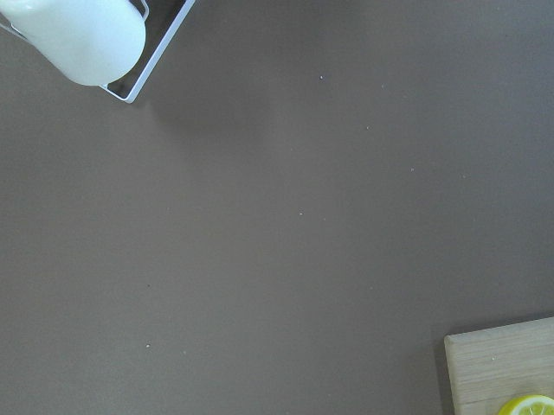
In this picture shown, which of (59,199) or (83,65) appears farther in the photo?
(59,199)

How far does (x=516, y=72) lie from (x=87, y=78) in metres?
0.383

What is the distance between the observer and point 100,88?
0.391 m

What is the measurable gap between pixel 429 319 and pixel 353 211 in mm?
134

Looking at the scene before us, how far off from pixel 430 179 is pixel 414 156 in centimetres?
2.7

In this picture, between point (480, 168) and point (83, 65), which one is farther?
point (480, 168)

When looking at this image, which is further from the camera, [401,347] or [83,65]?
[401,347]

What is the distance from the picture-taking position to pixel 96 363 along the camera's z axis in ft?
1.343

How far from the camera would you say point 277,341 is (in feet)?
1.334

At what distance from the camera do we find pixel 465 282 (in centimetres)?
40.1

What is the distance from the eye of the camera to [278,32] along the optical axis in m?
0.387

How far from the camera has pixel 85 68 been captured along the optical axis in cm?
28.3

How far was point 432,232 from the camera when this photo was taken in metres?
0.398

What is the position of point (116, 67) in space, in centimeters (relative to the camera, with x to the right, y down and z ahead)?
(-11.7, -10.4, 29.2)

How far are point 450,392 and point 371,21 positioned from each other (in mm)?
378

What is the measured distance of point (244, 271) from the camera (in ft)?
1.319

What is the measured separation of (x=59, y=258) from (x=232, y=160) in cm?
19.9

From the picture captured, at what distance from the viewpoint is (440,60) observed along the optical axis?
388mm

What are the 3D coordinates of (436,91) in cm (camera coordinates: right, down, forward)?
(15.4, -11.5, 38.9)

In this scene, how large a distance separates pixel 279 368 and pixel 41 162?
314 mm

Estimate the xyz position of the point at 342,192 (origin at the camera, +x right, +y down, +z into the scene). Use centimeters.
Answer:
(6.4, -1.7, 39.6)
